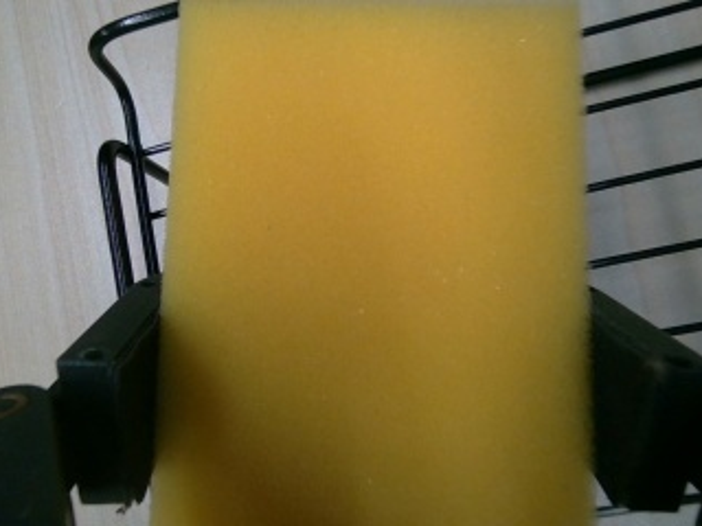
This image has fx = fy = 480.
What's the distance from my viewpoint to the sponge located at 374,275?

2.5 in

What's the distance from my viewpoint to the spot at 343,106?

2.6 in

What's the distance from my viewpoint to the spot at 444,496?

2.5 in

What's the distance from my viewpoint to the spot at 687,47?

5.8 in

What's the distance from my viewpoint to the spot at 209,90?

2.6 in

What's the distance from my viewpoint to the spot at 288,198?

2.5 in

